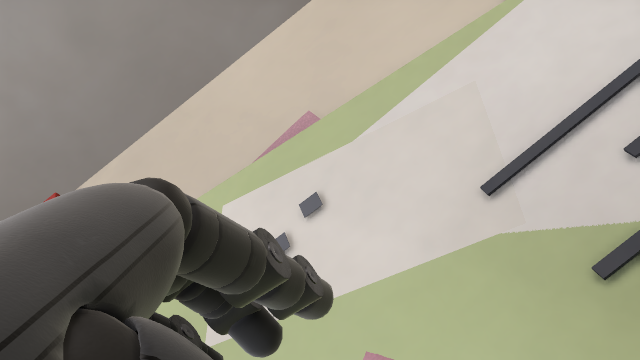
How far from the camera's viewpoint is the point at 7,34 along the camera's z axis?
1315 millimetres

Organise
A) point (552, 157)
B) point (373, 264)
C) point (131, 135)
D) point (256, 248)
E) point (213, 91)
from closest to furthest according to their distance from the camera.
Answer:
point (256, 248) → point (552, 157) → point (373, 264) → point (213, 91) → point (131, 135)

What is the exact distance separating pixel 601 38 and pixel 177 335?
0.36m

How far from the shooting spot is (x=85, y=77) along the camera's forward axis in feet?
4.64

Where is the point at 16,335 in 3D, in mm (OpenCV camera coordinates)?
(-35, 18, 70)

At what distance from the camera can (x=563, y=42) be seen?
0.39 m

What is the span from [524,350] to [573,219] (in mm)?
73

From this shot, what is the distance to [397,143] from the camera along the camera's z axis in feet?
1.37

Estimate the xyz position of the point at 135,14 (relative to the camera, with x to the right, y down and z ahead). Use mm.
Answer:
(-417, -374, 1368)

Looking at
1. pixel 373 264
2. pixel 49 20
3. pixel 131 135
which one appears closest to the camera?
pixel 373 264

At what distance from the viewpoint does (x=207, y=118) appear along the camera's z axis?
617mm

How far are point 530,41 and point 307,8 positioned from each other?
0.982 ft

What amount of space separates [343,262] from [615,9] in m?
0.23

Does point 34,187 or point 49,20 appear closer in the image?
point 49,20

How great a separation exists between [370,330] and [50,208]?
0.25 m

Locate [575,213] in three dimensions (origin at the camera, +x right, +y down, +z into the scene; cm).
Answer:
(12.9, 1.7, 30.6)

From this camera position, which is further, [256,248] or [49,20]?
[49,20]

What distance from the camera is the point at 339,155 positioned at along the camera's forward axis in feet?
1.46

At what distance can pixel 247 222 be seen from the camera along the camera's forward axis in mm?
459

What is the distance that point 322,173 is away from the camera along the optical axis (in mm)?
444

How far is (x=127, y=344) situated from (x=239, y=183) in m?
0.42

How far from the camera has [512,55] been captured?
1.335 ft

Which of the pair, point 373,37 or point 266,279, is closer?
point 266,279
